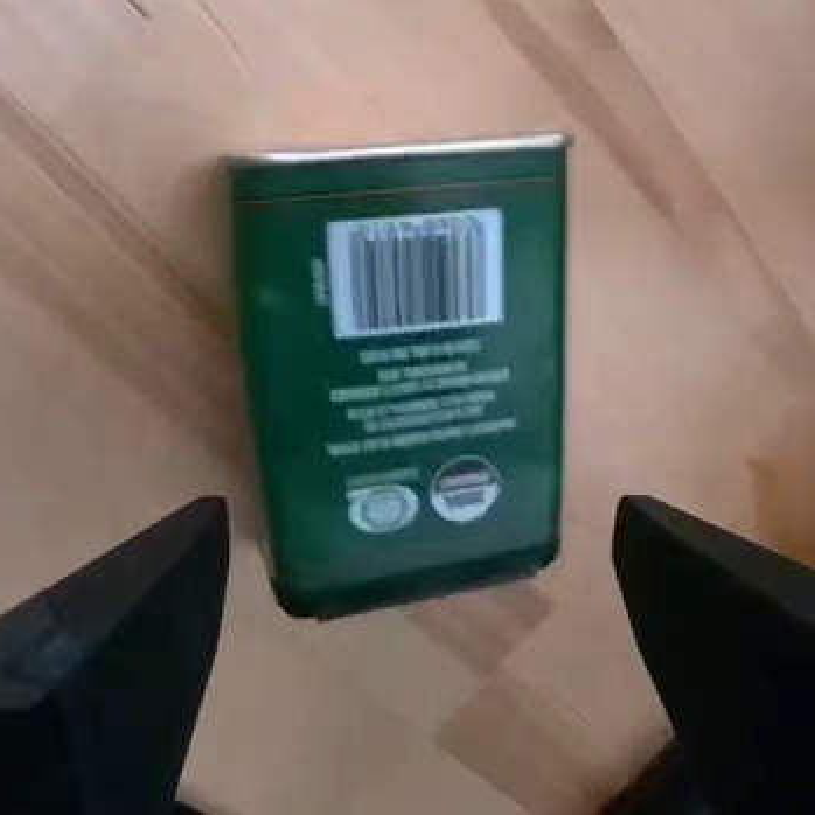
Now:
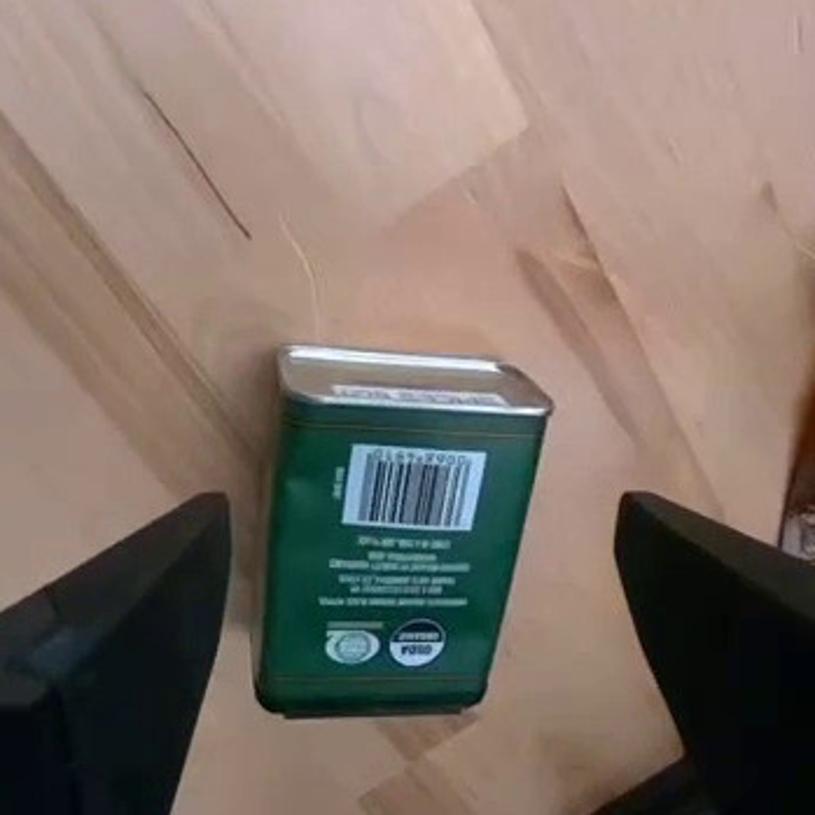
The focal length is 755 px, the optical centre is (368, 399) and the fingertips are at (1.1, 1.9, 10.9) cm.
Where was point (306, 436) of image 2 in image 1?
[264, 221]
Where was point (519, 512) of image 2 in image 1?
[557, 287]
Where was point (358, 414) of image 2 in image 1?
[324, 176]
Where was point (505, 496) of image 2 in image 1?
[535, 266]
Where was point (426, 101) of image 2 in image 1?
out of view
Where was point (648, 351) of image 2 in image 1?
[662, 101]
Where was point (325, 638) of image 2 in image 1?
[347, 502]
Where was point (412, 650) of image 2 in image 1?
[460, 501]
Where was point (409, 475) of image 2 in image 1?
[408, 254]
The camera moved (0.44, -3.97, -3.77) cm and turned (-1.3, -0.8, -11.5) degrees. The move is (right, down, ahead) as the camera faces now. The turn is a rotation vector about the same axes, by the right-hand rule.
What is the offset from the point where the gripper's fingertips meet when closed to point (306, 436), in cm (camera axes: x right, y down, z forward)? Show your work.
In image 1: (264, 221)
Lens distortion: small
With the camera's turn undone = (264, 221) rotated by (1.3, 0.8, 11.5) degrees = (313, 187)
Disparity in y = 187 - 436 = -249 px
Pixels from centre = 187 - 399 = -212 px
Depth = (focal length * move down - pixels from centre * move ahead) / disparity = (755 * (-3.97) - (-212) * (-3.77)) / (-249) = (-2997.35 - 799.24) / (-249) = -3796.59 / (-249) = 15.2 cm
Right of the camera = (x - centre x) * depth / focal length = (306 - 368) * 15.2 / 755 = -1.2 cm
Down from the camera = (y - centre y) * depth / focal length = (436 - 399) * 15.2 / 755 = 0.7 cm
Offset = (right, down, depth) - fingertips = (-1.2, 0.7, 15.2) - (1.1, 1.9, 10.9) = (-2.3, -1.2, 4.3) cm
Would the fingertips close on that exact spot? no
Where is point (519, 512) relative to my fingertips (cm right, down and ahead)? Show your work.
In image 1: (557, 287)
Lens distortion: small
With the camera's turn undone = (557, 287) rotated by (1.3, 0.8, 11.5) degrees = (589, 310)
Disparity in y = 310 - 512 = -202 px
Pixels from centre = 310 - 399 = -89 px
Depth = (focal length * move down - pixels from centre * move ahead) / disparity = (755 * (-3.97) - (-89) * (-3.77)) / (-202) = (-2997.35 - 335.53) / (-202) = -3332.88 / (-202) = 16.5 cm
Right of the camera = (x - centre x) * depth / focal length = (519 - 368) * 16.5 / 755 = 3.3 cm
Down from the camera = (y - centre y) * depth / focal length = (512 - 399) * 16.5 / 755 = 2.5 cm
Offset = (right, down, depth) - fingertips = (3.3, 2.5, 16.5) - (1.1, 1.9, 10.9) = (2.2, 0.6, 5.6) cm
Would the fingertips close on that exact spot? no
